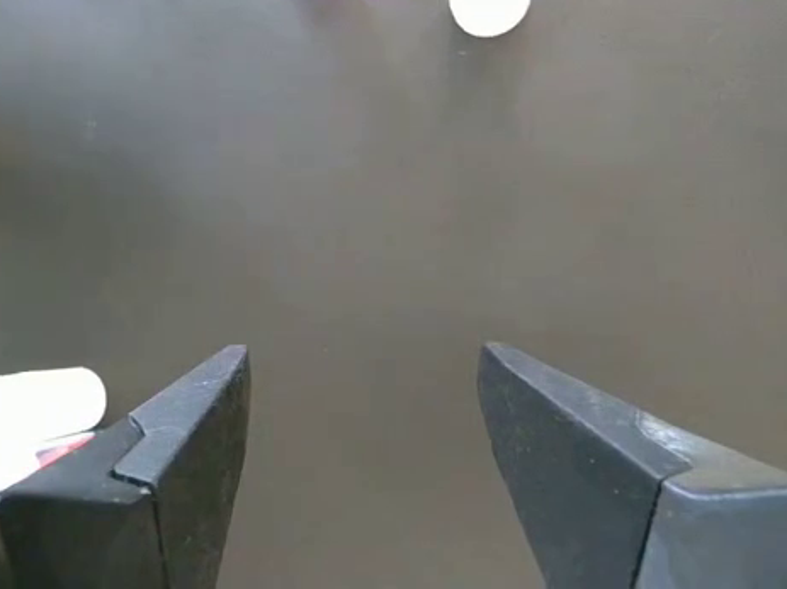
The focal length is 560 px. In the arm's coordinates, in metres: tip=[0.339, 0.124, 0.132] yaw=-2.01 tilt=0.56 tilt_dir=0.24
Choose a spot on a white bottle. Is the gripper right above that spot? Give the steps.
White bottle: pixel (481, 21)
Spot straight below the gripper: (468, 347)
Gap right in the image: about 0.010 m
Gap up in the image: about 0.139 m
Image right, in the arm's axes = (cos(yaw), sin(yaw)) = (cos(-2.01), sin(-2.01)) = (-0.425, -0.905)
Image up, in the arm's axes = (-sin(yaw), cos(yaw)) = (0.905, -0.425)
Move = gap right * image right + gap up * image up = 0.010 * (-0.425, -0.905) + 0.139 * (0.905, -0.425) = (0.122, -0.068) m
Goal = tip + move = (0.339, 0.124) + (0.122, -0.068) = (0.461, 0.056) m
Distance to move = sqrt(0.122^2 + (-0.068)^2) = 0.140 m
Lined up (within 0.02 m)? 0.140 >= 0.02, so no
